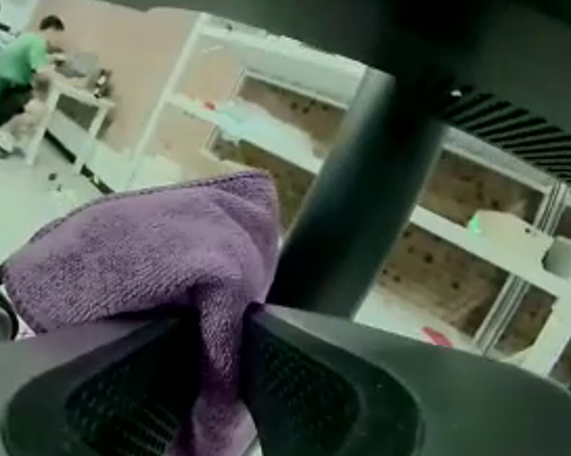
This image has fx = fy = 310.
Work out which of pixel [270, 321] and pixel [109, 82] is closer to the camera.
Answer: pixel [270, 321]
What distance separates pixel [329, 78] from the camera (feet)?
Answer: 4.6
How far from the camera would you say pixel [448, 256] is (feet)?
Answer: 5.4
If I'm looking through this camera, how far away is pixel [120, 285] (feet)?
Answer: 0.3
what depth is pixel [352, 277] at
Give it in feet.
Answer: 0.5
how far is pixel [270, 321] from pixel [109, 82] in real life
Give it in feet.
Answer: 10.4
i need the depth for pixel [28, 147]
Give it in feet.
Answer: 6.5
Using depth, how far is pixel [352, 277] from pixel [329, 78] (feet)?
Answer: 4.7
